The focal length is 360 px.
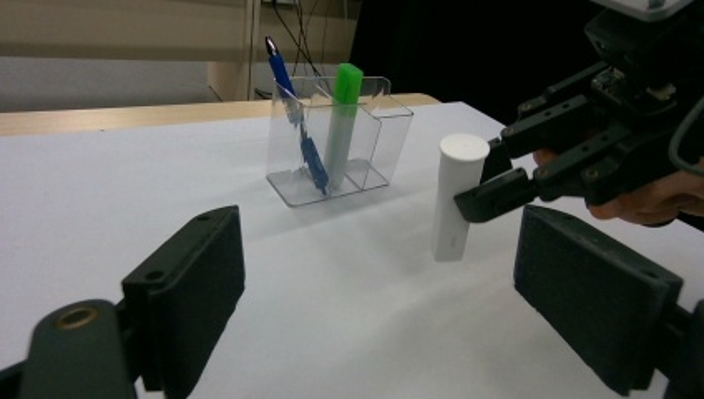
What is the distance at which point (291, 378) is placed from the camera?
21.0 cm

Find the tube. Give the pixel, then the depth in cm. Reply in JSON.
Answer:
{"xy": [455, 200], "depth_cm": 20.8}

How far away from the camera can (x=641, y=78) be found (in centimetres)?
17.9

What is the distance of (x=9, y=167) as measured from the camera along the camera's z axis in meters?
0.303

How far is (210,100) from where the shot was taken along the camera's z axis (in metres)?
2.069

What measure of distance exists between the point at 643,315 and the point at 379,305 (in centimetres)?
21.3

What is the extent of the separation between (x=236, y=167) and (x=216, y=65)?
186.1 cm

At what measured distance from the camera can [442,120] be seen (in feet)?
1.982

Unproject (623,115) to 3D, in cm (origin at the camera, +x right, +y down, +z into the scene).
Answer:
(13.7, -4.3, 18.1)

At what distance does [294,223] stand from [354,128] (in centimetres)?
9.9

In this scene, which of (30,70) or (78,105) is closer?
(78,105)

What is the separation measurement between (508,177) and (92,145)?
37.8 centimetres

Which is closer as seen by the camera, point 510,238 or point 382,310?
point 382,310

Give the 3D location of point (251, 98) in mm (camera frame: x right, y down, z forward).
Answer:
(-493, -493, 1761)

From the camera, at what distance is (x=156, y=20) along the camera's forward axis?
1.402 meters

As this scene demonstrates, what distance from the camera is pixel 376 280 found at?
287 mm

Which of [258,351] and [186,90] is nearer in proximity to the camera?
[258,351]

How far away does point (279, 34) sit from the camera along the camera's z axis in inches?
63.36
